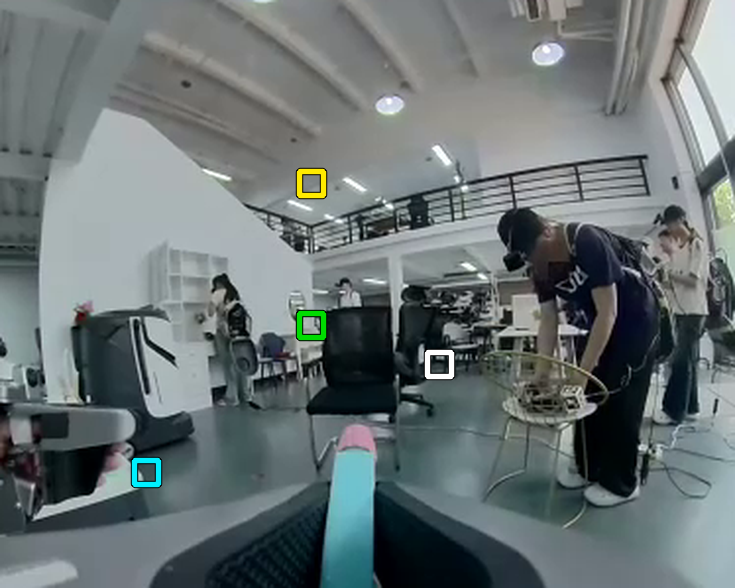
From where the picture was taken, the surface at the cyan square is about 1.37 m away.
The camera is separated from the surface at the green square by 5.26 m.
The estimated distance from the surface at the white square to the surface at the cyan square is 4.42 m.
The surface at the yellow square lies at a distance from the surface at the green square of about 4.24 m.
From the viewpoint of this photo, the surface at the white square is 4.92 m away.
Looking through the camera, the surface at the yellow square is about 7.65 m away.
